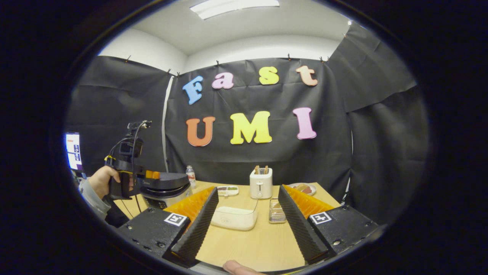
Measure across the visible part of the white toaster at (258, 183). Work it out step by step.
Physical span ≈ 12.7 cm
Opposite edges: (249, 183), (272, 183)
Span in the image = 272 - 249 = 23 px
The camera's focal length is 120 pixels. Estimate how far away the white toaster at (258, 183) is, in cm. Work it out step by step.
Depth = focal length · physical span / span in the image = 120 · 12.7 / 23 = 66.3 cm
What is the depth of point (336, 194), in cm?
84.0
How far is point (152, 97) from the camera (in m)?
0.933
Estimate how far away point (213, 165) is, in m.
1.065
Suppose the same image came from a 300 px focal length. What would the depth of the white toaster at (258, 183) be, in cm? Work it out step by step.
Depth = focal length · physical span / span in the image = 300 · 12.7 / 23 = 165.7 cm
